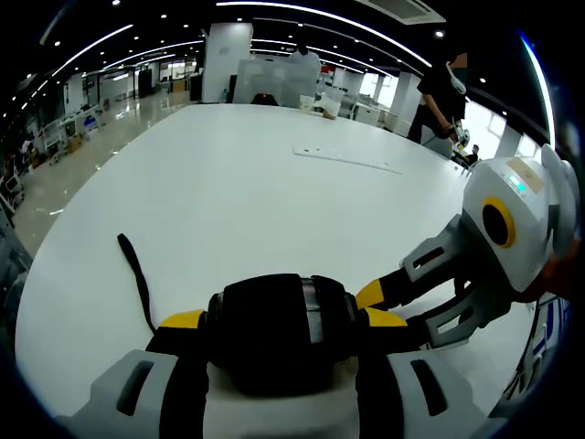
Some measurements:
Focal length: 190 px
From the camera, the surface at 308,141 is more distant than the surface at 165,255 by 30 cm.
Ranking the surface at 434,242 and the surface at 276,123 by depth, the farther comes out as the surface at 276,123.
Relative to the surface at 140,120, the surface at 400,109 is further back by 185 cm.
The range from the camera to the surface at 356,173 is 38 cm.
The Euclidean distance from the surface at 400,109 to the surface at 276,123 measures 620 cm.
